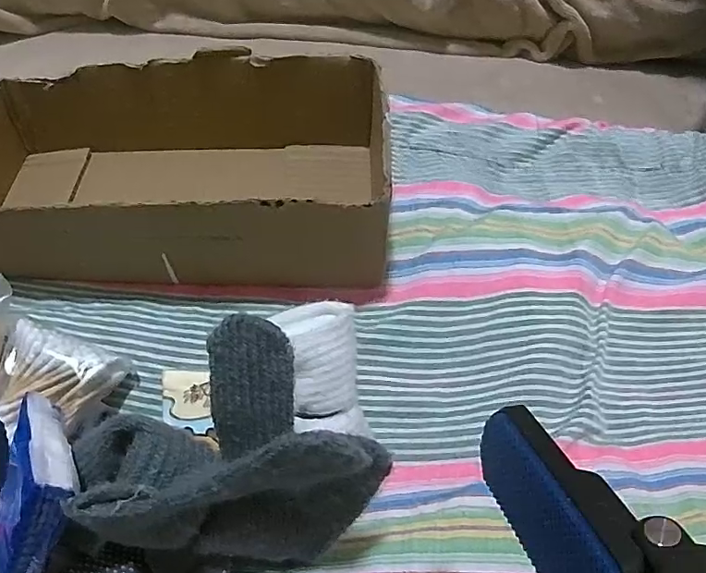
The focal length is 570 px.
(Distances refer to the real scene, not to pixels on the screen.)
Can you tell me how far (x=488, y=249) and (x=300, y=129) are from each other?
0.14 meters

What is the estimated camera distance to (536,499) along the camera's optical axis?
0.09m

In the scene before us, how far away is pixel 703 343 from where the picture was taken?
28.4 centimetres

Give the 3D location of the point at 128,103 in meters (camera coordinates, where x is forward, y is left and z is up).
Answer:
(0.332, 0.142, 0.118)

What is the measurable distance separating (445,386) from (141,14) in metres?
0.48

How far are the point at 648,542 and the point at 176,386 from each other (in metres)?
0.21

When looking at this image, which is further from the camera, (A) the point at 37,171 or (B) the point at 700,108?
(B) the point at 700,108

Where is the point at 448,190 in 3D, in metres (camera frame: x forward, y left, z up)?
(0.345, -0.060, 0.058)

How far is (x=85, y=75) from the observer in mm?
315

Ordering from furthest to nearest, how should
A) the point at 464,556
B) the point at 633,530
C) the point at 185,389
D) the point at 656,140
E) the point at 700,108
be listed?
the point at 700,108
the point at 656,140
the point at 185,389
the point at 464,556
the point at 633,530

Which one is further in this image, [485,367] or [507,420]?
[485,367]

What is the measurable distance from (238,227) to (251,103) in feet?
0.39

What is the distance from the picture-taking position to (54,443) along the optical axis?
0.598 ft

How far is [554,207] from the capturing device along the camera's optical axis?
1.128ft

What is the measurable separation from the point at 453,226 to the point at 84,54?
43.0 centimetres

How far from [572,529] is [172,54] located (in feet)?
1.76

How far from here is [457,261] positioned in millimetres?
301

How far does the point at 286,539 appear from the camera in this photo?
0.607ft

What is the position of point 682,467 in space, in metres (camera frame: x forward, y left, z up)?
(0.240, -0.168, -0.090)

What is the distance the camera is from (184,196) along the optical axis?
0.34m

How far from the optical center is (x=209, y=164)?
354mm

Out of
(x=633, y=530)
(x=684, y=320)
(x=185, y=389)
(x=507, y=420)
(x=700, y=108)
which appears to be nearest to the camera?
(x=633, y=530)

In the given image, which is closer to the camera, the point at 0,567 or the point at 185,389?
the point at 0,567
